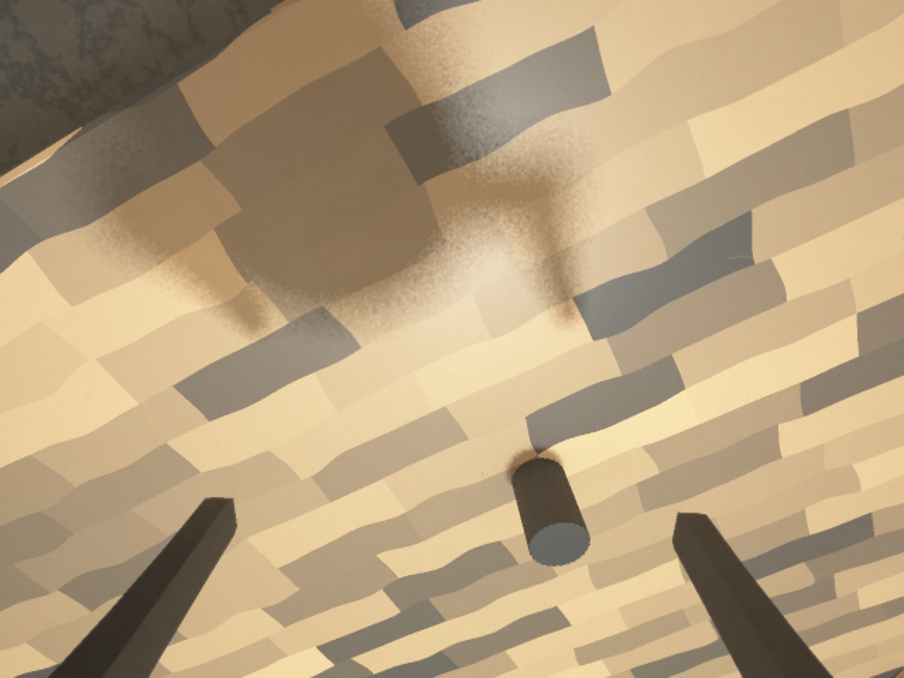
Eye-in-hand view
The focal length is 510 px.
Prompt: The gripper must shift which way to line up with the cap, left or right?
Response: right

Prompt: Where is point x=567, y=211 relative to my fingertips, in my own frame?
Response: right by 3.2 cm, up by 5.6 cm and forward by 6.5 cm

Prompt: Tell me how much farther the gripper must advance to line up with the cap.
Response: about 5.2 cm

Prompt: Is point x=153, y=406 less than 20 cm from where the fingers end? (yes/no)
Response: yes

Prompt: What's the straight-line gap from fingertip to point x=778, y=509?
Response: about 17.6 cm

